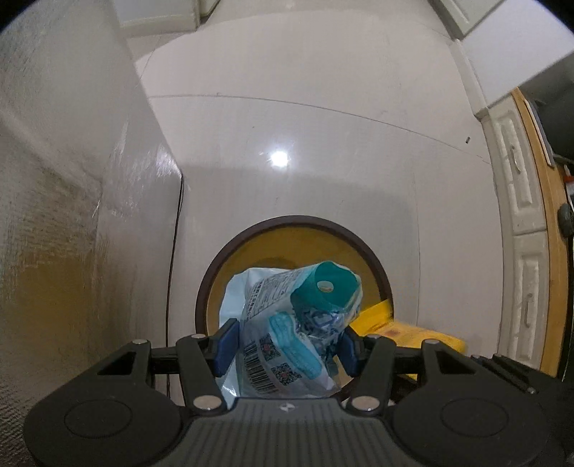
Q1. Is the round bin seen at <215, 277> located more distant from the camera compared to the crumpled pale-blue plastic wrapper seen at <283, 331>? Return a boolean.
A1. true

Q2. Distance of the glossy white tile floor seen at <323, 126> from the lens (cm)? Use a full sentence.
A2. From the lens, the glossy white tile floor seen at <323, 126> is about 60.9 cm away.

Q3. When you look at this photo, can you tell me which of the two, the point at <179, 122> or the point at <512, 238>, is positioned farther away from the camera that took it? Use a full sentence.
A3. Measured from the camera, the farther of the point at <179, 122> and the point at <512, 238> is the point at <512, 238>.

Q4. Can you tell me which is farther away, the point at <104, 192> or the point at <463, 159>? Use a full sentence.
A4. Of the point at <104, 192> and the point at <463, 159>, the one sitting further away is the point at <463, 159>.

